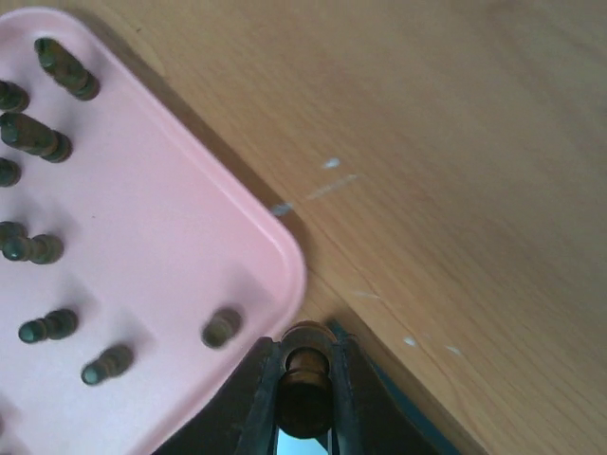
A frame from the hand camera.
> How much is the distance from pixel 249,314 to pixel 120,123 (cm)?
12.6cm
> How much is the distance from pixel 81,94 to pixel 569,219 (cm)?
27.9cm
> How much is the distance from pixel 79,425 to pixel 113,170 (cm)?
13.4cm
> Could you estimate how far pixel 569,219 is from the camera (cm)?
21.0cm
